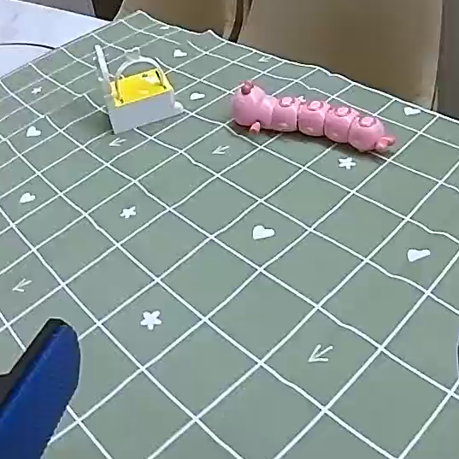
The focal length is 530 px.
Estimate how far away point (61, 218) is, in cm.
39.9
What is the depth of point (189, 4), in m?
1.37
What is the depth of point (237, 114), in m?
0.46
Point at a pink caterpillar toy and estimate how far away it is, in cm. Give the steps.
Position in the image: (260, 111)
Opposite edges: (231, 102), (394, 142)
Apparent span = √((394 - 231)² + (142 - 102)²) = 168 px
Actual span ≈ 14.3 cm
Depth = focal length × actual span / apparent span = 530 × 14.3 / 168 = 45.1 cm
